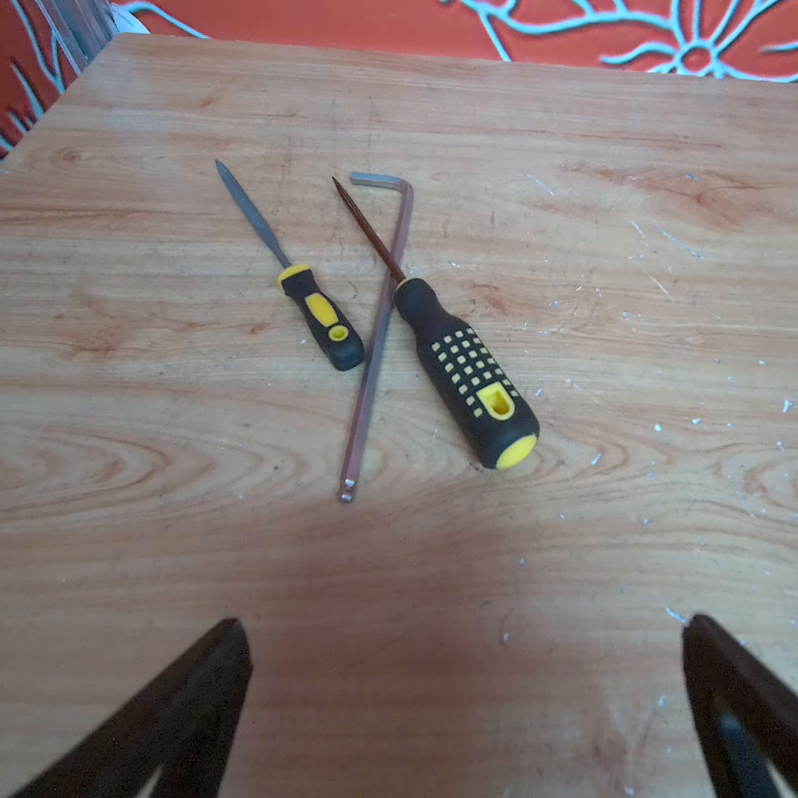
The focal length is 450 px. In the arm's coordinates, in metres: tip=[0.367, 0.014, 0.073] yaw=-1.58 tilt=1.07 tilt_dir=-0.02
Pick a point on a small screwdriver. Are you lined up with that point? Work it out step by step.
Small screwdriver: at (498, 422)
Spot straight below the gripper: (451, 668)
Offset right in the picture ≈ 0.016 m
Offset up in the picture ≈ 0.071 m
Picture right, in the arm's axes = (cos(yaw), sin(yaw)) = (cos(-1.58), sin(-1.58)) = (-0.009, -1.000)
Picture up, in the arm's axes = (-sin(yaw), cos(yaw)) = (1.000, -0.009)
Move = offset right × picture right + offset up × picture up = 0.016 × (-0.009, -1.000) + 0.071 × (1.000, -0.009) = (0.071, -0.017) m
Goal = tip + move = (0.367, 0.014) + (0.071, -0.017) = (0.438, -0.003) m
Length of the move = √(0.071² + (-0.017)²) = 0.073 m
Lined up (within 0.02 m)? 0.073 ≥ 0.02, so no
